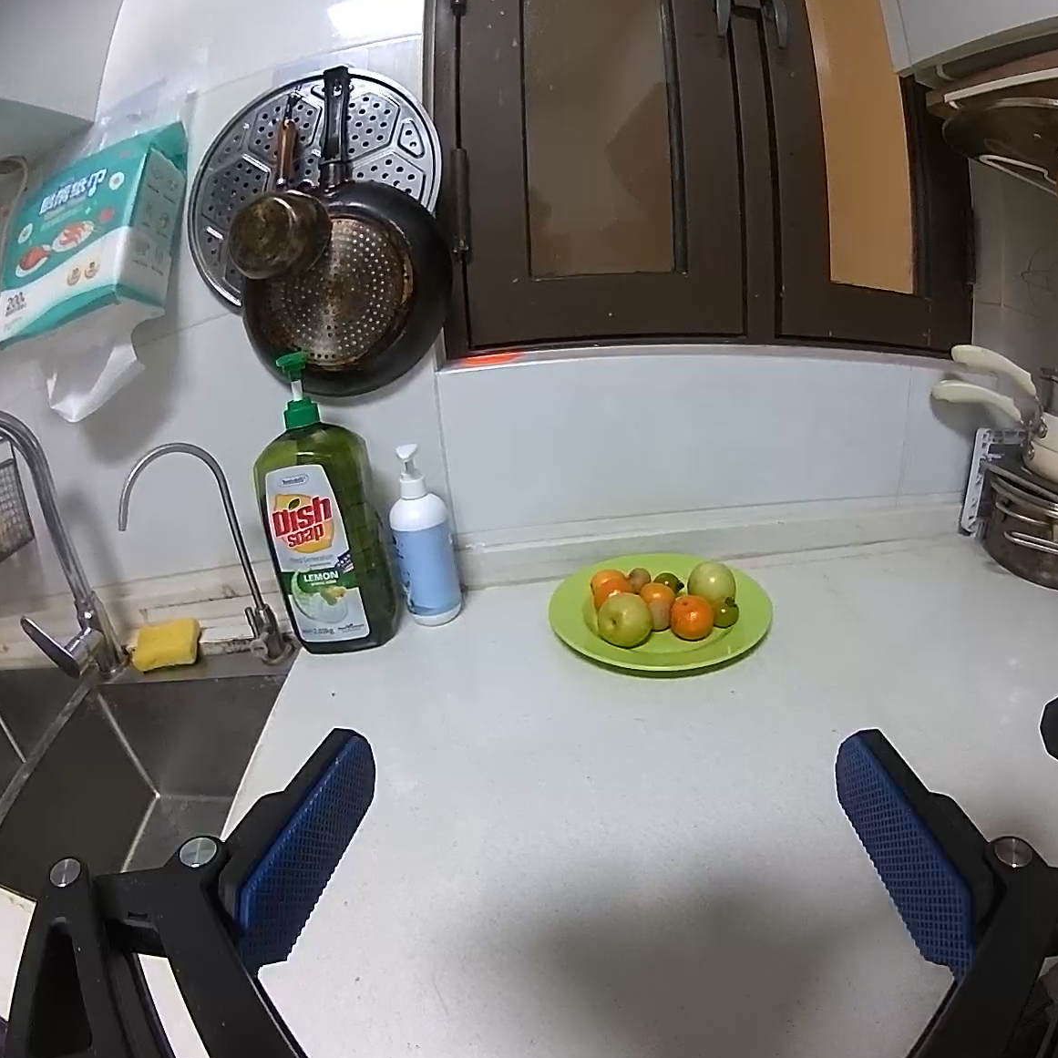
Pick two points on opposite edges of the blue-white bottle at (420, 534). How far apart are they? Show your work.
Real size ≈ 5.7 cm
Opposite edges: (393, 539), (450, 530)
Size in pixels = sqrt((450 - 393)^2 + (539 - 530)^2) = 58 px
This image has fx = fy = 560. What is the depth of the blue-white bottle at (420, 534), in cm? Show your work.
Depth = focal length * real size / size in pixels = 560 * 5.7 / 58 = 55.0 cm
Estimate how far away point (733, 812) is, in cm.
33.9
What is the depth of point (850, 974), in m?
0.223
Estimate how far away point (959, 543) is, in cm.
69.7
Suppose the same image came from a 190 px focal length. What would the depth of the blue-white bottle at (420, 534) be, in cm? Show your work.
Depth = focal length * real size / size in pixels = 190 * 5.7 / 58 = 18.7 cm
